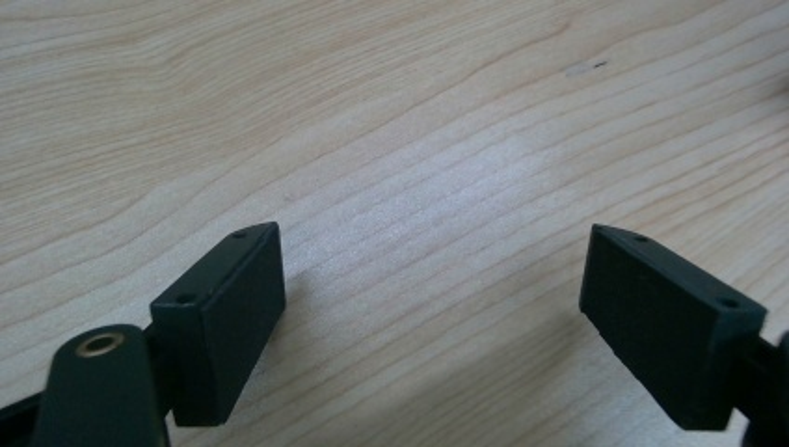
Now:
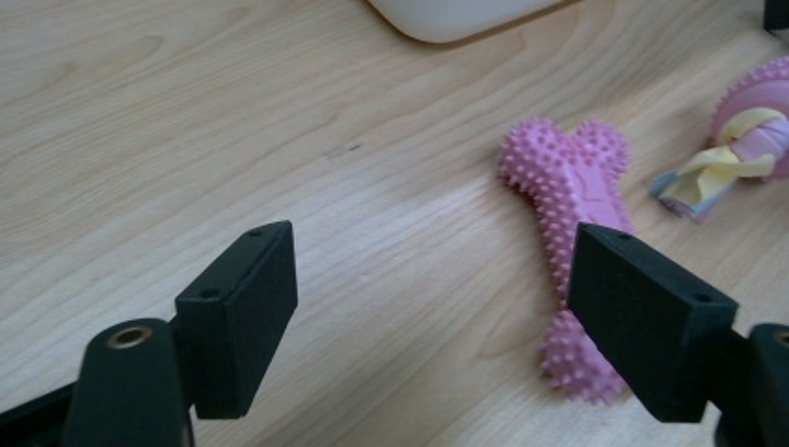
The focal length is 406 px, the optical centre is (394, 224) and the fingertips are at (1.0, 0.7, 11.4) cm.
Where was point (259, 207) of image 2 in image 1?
[485, 129]
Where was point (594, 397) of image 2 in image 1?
out of view
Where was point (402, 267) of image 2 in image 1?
[691, 224]
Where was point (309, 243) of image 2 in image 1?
[557, 180]
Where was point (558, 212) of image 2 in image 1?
out of view
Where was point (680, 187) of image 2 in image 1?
out of view
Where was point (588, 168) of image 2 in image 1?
out of view
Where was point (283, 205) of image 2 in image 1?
[516, 129]
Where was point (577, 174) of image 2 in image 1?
out of view
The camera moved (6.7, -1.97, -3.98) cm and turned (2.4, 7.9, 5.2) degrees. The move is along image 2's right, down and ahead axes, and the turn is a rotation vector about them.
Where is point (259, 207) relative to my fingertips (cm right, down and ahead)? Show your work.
Same point in image 1: (485, 129)
Lens distortion: small
With the camera's turn undone = (485, 129) rotated by (-2.4, -7.9, -5.2) degrees = (419, 143)
Parallax in x = 419 - 259 = 160 px
Pixels from centre = 419 - 394 = 25 px
Depth = (focal length × move right - pixels from centre × move ahead) / parallax = (406 × 6.7 - 25 × (-3.98)) / 160 = (2720.2 - (-99.5)) / 160 = 2819.7 / 160 = 17.6 cm
Right of the camera = (x - centre x) × depth / focal length = (259 - 394) × 17.6 / 406 = -5.9 cm
Down from the camera = (y - centre y) × depth / focal length = (207 - 224) × 17.6 / 406 = -0.7 cm
Offset = (right, down, depth) - fingertips = (-5.9, -0.7, 17.6) - (1.0, 0.7, 11.4) = (-6.9, -1.4, 6.2) cm
If I closed now, would that point be between the fingertips? no
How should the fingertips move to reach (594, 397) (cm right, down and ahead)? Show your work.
Same point in image 1: out of view, so can't triangulate
Estimated depth ≈ 14.3 cm
Right of the camera = (x - centre x) × depth / focal length = (594 - 394) × 14.3 / 406 = 7.0 cm
Down from the camera = (y - centre y) × depth / focal length = (397 - 224) × 14.3 / 406 = 6.1 cm
Offset = (right, down, depth) - fingertips = (7.0, 6.1, 14.3) - (1.0, 0.7, 11.4) = (6.0, 5.4, 2.9) cm
If I closed now, would that point be between the fingertips? no
